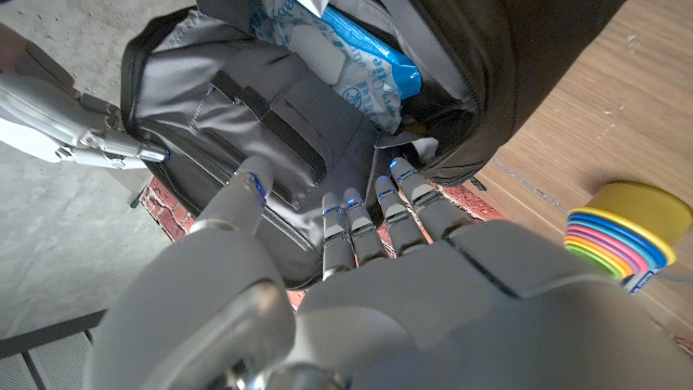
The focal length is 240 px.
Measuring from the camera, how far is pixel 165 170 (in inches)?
11.43

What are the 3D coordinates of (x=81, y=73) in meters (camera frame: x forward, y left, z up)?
(0.681, 0.733, 0.333)

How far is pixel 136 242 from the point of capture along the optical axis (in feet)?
3.937

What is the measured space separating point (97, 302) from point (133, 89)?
1570 mm

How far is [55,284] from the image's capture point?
1.030 meters

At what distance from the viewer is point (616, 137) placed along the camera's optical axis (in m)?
0.225

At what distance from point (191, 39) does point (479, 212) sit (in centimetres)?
70.9

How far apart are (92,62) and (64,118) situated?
72.8cm

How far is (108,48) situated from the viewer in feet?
2.261

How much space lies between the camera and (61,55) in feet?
2.071

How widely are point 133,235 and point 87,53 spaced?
785 millimetres

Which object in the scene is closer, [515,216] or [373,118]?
[373,118]

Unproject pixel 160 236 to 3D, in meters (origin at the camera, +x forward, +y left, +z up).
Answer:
(1.296, 0.971, -0.175)

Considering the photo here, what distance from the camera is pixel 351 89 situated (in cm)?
31.3

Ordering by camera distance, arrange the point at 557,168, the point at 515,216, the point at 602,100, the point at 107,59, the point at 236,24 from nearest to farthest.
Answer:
the point at 602,100 < the point at 236,24 < the point at 557,168 < the point at 515,216 < the point at 107,59

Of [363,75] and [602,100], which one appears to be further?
[363,75]

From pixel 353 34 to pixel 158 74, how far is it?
204 mm

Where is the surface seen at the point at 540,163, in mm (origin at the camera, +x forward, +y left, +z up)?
(341, -283, 50)

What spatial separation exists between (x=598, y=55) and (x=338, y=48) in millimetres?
228

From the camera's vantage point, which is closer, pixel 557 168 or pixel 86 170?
pixel 557 168

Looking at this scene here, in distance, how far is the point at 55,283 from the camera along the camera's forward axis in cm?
102.7

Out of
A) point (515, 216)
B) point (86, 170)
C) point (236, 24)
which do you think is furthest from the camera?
point (86, 170)

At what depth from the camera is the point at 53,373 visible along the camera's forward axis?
3.523 ft
